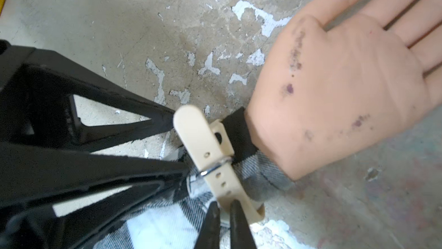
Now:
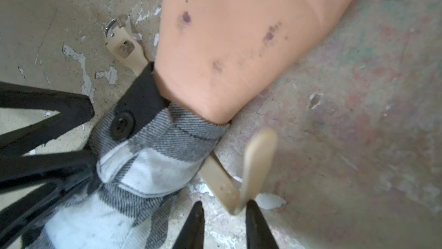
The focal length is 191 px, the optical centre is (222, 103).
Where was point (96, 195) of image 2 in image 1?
[179, 207]
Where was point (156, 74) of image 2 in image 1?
[249, 122]
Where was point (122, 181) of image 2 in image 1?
[206, 204]
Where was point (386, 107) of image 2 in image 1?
out of view
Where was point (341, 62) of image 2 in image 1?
[403, 147]
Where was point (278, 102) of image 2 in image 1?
[337, 165]
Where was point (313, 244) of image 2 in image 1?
out of view
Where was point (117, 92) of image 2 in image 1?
hidden
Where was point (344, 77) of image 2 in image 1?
[405, 162]
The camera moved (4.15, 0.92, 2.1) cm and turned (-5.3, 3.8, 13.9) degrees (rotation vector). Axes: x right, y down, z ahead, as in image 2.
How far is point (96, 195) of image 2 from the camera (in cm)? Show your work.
Match in image 1: (179, 207)
Lens distortion: small, but non-square pixels can throw off triangulation
Estimated depth ~ 8.6 cm
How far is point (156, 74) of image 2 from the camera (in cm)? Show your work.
Match in image 1: (249, 122)
Lens distortion: small
Without the rotation = (249, 122) rotated by (5.3, -3.8, -13.9) degrees = (238, 99)
Shift in x = 238 - 156 = 82 px
Pixels from centre = 238 - 222 = 16 px
Depth = (focal length * move right - pixels from centre * move ahead) / shift = (191 * 4.15 - 16 * 2.1) / 82 = (792.65 - 33.6) / 82 = 759.05 / 82 = 9.3 cm
